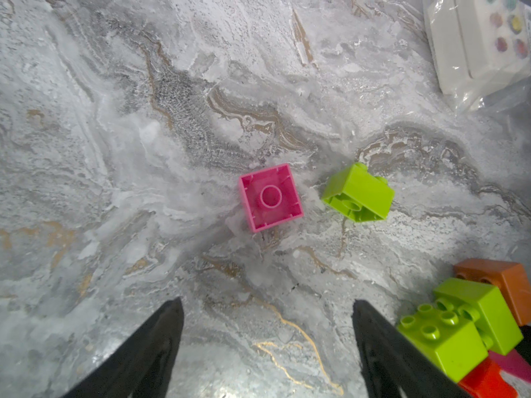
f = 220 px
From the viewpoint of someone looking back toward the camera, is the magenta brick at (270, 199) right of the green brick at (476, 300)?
yes
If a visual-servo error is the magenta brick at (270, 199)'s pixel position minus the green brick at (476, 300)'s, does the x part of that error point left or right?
left
